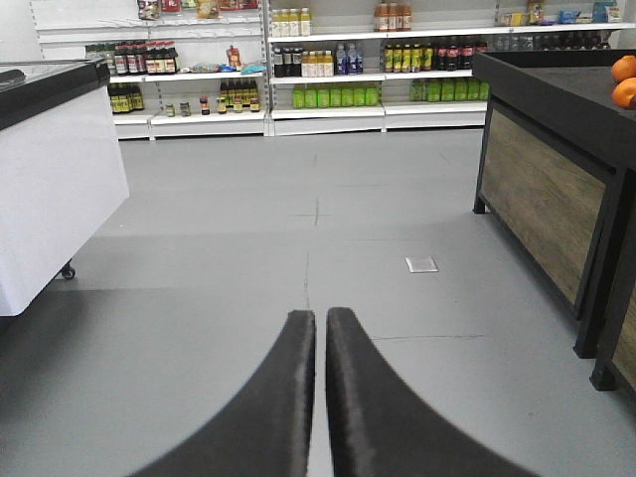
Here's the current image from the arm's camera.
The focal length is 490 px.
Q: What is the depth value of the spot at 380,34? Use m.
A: 3.731
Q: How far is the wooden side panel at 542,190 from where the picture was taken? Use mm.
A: 1699
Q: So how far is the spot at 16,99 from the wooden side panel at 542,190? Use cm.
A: 159.9
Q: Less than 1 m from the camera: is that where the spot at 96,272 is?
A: no
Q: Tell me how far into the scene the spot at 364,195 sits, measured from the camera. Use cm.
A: 274.1
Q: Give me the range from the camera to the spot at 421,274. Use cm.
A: 194.9
